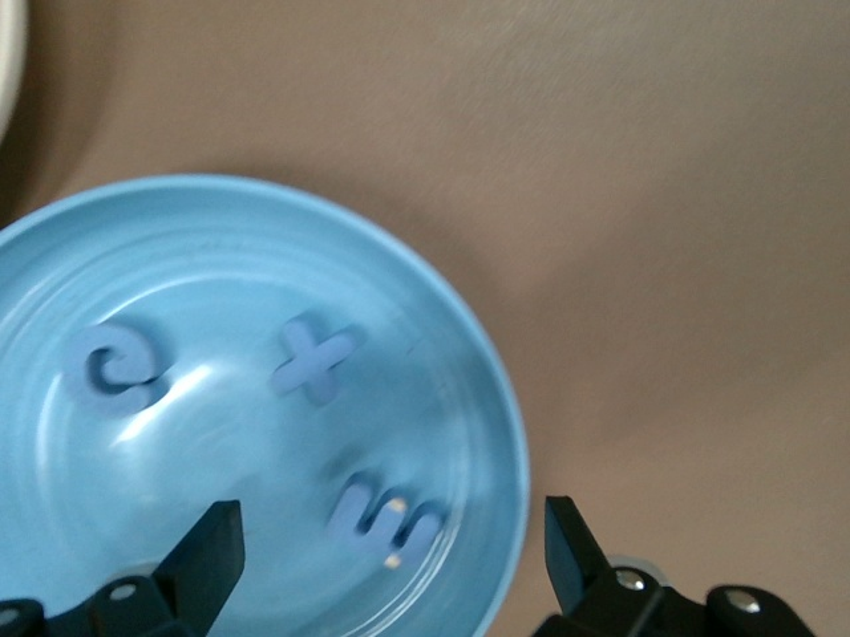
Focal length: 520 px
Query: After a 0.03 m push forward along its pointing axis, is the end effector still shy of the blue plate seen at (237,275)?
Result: no
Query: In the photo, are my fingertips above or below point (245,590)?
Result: above
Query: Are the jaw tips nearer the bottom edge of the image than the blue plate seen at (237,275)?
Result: yes
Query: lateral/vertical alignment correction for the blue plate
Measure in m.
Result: left: 0.053, then up: 0.074
